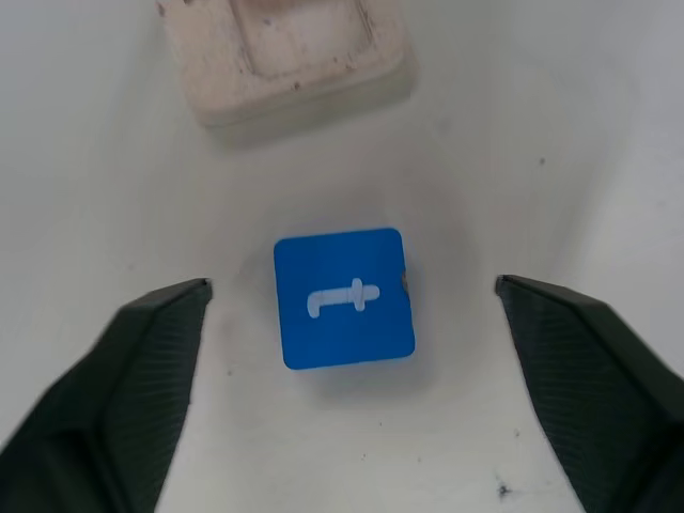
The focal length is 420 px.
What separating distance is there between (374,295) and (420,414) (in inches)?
1.42

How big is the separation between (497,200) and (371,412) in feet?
0.229

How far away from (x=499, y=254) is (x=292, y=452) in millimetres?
78

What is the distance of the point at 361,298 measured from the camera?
0.330 feet

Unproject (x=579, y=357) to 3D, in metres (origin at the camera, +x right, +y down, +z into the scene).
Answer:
(0.042, 0.017, 0.072)

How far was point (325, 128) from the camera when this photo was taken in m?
0.123

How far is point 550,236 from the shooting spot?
0.401ft

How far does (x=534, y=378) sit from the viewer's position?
8.6cm

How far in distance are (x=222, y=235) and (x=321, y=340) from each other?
0.140ft

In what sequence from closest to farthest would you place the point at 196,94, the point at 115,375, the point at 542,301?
the point at 115,375 < the point at 542,301 < the point at 196,94

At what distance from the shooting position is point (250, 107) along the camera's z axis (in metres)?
0.112

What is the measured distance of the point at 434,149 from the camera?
0.124 m

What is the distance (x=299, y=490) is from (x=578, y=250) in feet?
0.334

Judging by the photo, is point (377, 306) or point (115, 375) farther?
point (377, 306)

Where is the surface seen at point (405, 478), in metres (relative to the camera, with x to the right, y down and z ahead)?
(0.018, 0.058, 0.109)

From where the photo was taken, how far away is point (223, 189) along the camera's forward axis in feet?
0.393

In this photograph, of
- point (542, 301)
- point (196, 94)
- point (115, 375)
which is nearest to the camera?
point (115, 375)

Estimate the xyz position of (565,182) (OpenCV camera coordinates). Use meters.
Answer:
(0.069, -0.022, 0.125)

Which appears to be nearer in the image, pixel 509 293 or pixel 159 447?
pixel 159 447

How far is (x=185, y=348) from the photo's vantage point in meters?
0.085

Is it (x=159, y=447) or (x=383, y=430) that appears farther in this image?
(x=383, y=430)

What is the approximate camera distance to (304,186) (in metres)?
0.121

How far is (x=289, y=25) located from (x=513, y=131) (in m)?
0.072
